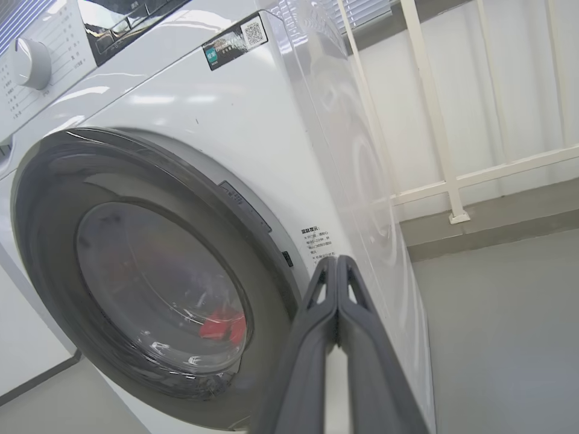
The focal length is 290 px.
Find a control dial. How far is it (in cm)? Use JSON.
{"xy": [31, 62], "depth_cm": 30.9}
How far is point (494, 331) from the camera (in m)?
0.680
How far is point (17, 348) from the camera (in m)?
1.310
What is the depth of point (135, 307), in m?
0.507
